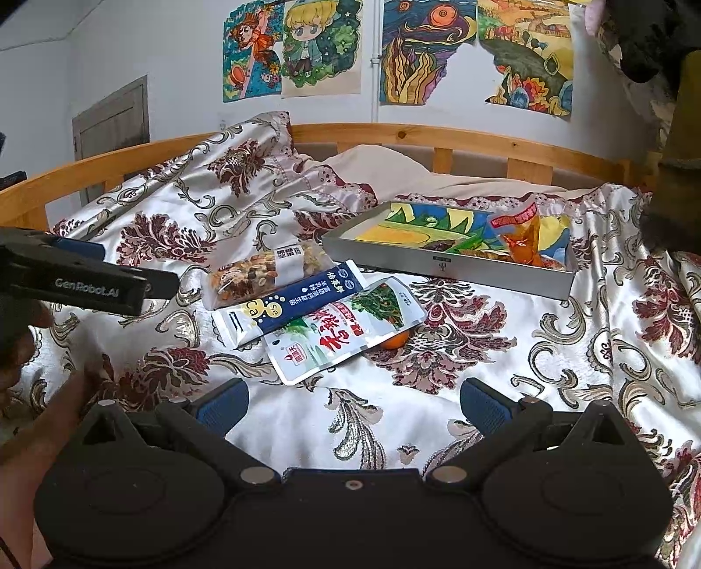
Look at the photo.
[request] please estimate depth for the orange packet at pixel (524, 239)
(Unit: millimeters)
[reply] approx. 364 millimeters
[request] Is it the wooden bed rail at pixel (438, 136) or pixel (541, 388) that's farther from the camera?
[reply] the wooden bed rail at pixel (438, 136)
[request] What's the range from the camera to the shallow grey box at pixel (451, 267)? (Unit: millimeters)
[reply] approx. 390 millimeters
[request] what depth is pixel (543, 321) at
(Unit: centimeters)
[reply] approx. 31.6 centimeters
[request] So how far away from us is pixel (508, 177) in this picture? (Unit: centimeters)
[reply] approx. 70.0 centimeters
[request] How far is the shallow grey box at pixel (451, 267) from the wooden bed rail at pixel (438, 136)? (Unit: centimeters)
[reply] approx. 50.1 centimeters
